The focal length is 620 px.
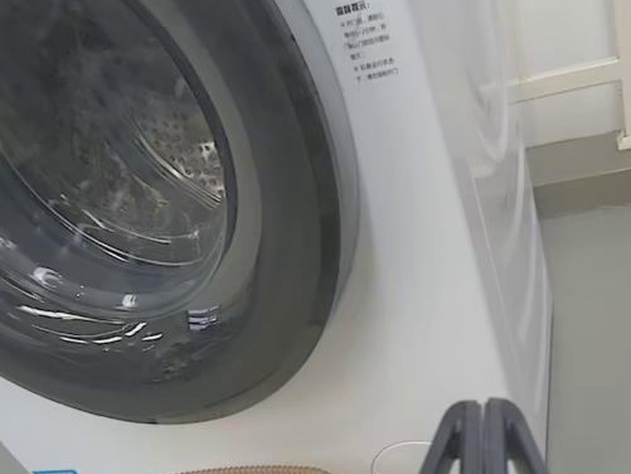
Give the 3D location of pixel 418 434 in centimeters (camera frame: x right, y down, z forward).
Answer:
(8.8, 17.4, 53.2)

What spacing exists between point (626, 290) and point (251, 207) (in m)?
0.626

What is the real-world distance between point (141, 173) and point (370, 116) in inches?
8.22

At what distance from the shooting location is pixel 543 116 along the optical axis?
1123mm

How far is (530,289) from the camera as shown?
62.3cm

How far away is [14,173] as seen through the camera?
23.35 inches

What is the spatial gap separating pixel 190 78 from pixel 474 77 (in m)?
0.225

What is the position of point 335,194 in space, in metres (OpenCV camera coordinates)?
(0.013, -0.026, 0.400)

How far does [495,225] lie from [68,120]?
1.115ft

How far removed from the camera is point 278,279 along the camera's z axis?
451 millimetres

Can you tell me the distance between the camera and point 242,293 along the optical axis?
478 mm

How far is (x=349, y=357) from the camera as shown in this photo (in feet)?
1.690

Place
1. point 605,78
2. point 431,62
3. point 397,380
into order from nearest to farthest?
point 431,62, point 397,380, point 605,78

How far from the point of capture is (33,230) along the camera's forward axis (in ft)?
1.988

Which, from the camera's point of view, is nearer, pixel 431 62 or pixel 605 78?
pixel 431 62

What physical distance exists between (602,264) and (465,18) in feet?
1.843

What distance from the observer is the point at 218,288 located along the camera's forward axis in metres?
0.496

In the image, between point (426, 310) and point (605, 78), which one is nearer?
point (426, 310)

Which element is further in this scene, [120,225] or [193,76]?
[120,225]

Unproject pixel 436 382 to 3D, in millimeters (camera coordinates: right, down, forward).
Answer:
(97, 119, 497)

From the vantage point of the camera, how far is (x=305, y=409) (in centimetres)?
56.2

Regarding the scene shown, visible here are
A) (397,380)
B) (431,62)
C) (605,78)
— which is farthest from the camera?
(605,78)

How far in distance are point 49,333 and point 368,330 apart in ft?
0.902
